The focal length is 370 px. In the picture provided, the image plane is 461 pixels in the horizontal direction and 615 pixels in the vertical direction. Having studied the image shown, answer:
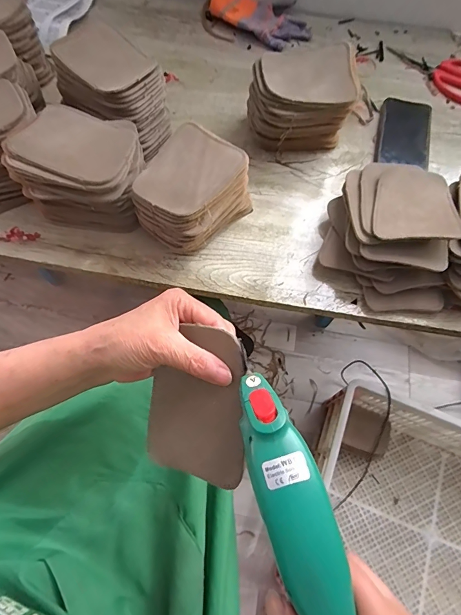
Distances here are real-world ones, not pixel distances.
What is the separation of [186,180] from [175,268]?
10.6cm

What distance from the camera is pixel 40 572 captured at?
0.298m

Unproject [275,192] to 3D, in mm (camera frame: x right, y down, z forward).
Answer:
(63, -160, 512)

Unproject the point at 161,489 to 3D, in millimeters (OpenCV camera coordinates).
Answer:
(-71, 187, 376)

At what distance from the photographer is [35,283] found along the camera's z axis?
3.432ft

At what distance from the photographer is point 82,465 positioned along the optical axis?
37.8cm

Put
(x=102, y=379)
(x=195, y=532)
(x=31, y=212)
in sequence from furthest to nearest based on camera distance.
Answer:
(x=31, y=212), (x=195, y=532), (x=102, y=379)

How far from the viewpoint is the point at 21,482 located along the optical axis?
1.183ft

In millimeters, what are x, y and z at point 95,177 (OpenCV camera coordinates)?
(-140, -135, 380)

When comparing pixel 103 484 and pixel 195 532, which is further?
pixel 103 484

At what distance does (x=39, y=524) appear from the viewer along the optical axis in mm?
348

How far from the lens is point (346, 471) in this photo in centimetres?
85.8

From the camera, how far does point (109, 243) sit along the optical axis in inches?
18.26

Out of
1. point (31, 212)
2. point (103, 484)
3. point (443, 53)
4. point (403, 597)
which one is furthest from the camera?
point (403, 597)

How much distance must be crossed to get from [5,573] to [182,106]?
2.020 feet

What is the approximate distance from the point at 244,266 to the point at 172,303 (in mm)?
188

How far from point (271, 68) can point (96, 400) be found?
462 mm

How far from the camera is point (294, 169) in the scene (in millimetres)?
532

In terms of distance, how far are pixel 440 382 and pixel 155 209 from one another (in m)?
0.922

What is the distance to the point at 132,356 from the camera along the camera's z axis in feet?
0.878

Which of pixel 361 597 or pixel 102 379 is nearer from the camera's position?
pixel 361 597

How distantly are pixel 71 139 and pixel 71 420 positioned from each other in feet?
0.990

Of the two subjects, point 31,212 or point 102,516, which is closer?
point 102,516
